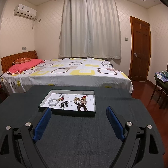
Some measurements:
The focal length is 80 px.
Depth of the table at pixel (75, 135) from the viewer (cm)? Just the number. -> 27.9
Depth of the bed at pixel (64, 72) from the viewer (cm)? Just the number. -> 87.1
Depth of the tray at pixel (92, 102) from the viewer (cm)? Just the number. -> 49.0
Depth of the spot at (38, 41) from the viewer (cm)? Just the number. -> 191.7
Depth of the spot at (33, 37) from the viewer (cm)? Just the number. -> 183.5
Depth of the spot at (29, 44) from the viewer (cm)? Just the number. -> 172.2
